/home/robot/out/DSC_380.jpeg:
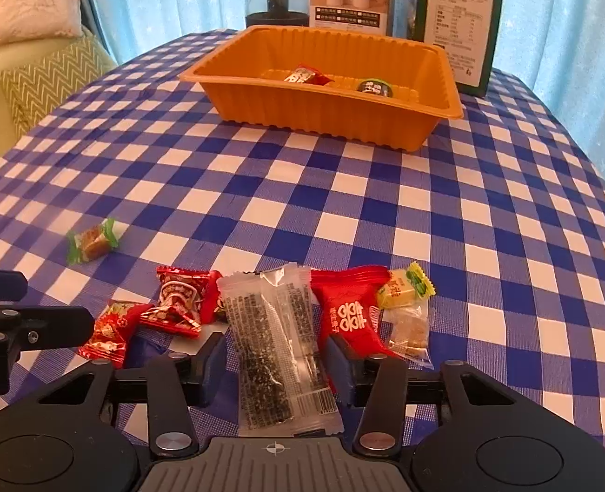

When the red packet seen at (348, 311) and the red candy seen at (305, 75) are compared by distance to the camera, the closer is the red packet.
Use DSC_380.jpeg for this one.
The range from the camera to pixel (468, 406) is 0.06 meters.
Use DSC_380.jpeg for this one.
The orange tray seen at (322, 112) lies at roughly 0.31 meters from the camera.
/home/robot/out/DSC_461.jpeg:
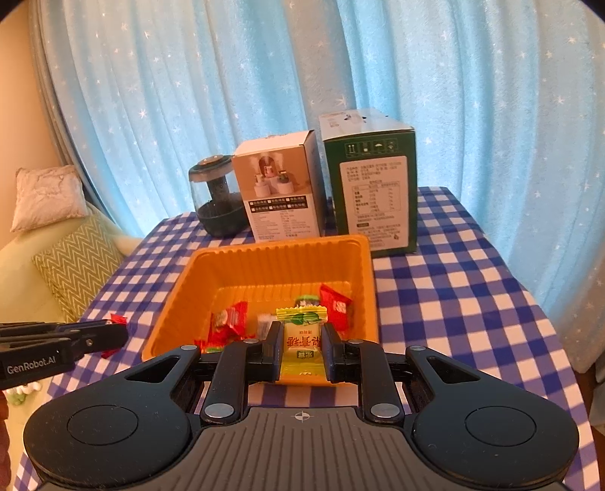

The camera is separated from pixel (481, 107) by 0.52 meters.
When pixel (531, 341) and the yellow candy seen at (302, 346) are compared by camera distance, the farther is pixel (531, 341).
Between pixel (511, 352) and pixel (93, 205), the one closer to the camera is pixel (511, 352).
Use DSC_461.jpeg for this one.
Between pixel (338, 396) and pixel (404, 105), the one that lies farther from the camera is pixel (404, 105).
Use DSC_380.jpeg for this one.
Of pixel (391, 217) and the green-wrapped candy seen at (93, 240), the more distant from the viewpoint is pixel (391, 217).
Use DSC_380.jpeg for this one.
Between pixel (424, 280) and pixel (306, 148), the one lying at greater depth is pixel (306, 148).
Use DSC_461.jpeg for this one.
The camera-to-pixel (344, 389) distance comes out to 0.29 meters.
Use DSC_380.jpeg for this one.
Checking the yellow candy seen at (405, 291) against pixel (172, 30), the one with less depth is the yellow candy seen at (405, 291).
